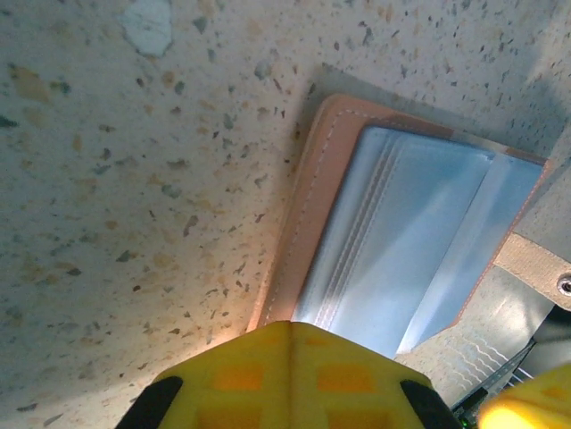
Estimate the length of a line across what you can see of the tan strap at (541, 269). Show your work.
Real span ≈ 2.1 cm
Opposite edges: (530, 287), (552, 253)
Apparent span = √((552 - 530)² + (287 - 253)²) = 40 px
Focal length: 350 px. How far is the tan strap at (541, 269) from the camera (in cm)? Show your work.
Distance from the camera = focal length · real span / apparent span = 350 · 2.1 / 40 = 18.4 cm
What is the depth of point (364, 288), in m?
0.105
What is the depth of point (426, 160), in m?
0.092
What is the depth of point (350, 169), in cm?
8.1
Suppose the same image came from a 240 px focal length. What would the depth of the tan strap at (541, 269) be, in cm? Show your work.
Distance from the camera = focal length · real span / apparent span = 240 · 2.1 / 40 = 12.6 cm
